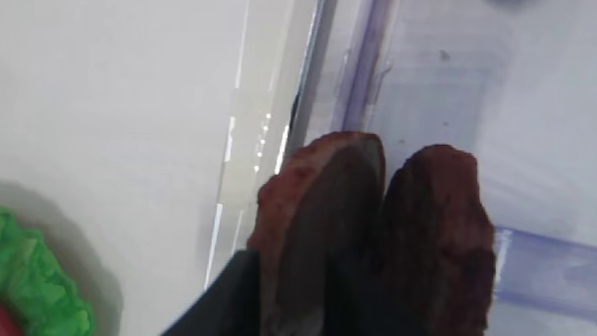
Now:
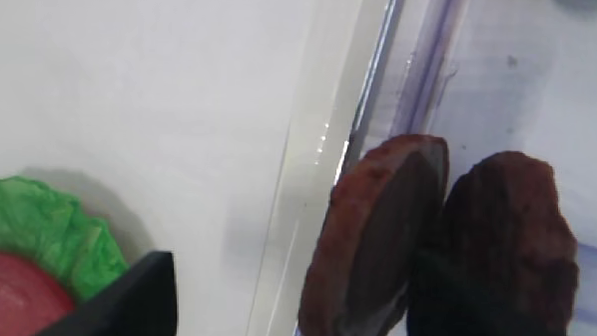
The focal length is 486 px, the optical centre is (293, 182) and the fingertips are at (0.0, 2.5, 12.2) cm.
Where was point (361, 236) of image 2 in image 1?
[287, 236]
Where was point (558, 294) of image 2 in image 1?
[477, 282]
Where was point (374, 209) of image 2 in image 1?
[300, 208]
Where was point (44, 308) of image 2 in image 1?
out of view
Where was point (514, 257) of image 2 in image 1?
[435, 248]
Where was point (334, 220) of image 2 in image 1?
[262, 220]
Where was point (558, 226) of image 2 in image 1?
[477, 215]
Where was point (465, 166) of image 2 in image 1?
[401, 161]
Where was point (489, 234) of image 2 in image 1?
[418, 226]
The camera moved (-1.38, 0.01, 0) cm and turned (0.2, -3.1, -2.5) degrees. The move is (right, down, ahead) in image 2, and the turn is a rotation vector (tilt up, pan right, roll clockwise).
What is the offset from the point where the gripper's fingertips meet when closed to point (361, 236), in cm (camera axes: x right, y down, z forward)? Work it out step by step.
Match in image 1: (287, 236)
Lens distortion: small
Corrected for the turn = (287, 236) rotated by (-0.2, 3.1, 2.5) degrees = (311, 238)
Disparity in x = 311 - 361 = -50 px
Pixels from centre = 311 - 293 = 18 px
Depth = (focal length × move right - pixels from centre × move ahead) / disparity = (486 × (-1.38) - 18 × 0) / (-50) = (-670.68 - 0) / (-50) = -670.68 / (-50) = 13.4 cm
Right of the camera = (x - centre x) × depth / focal length = (361 - 293) × 13.4 / 486 = 1.9 cm
Down from the camera = (y - centre y) × depth / focal length = (236 - 182) × 13.4 / 486 = 1.5 cm
From the fingertips = (right, down, depth) - fingertips = (1.9, 1.5, 13.4) - (0.0, 2.5, 12.2) = (1.9, -1.0, 1.2) cm
Would the fingertips close on that exact spot? maybe
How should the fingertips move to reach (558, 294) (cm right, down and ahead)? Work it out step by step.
Match in image 1: (477, 282)
Lens distortion: small
Corrected for the turn = (477, 282) rotated by (-0.2, 3.1, 2.5) degrees = (503, 295)
Disparity in x = 503 - 558 = -55 px
Pixels from centre = 503 - 293 = 210 px
Depth = (focal length × move right - pixels from centre × move ahead) / disparity = (486 × (-1.38) - 210 × 0) / (-55) = (-670.68 - 0) / (-55) = -670.68 / (-55) = 12.2 cm
Right of the camera = (x - centre x) × depth / focal length = (558 - 293) × 12.2 / 486 = 6.7 cm
Down from the camera = (y - centre y) × depth / focal length = (294 - 182) × 12.2 / 486 = 2.8 cm
From the fingertips = (right, down, depth) - fingertips = (6.7, 2.8, 12.2) - (0.0, 2.5, 12.2) = (6.7, 0.3, 0.0) cm
Would the fingertips close on that exact spot? no
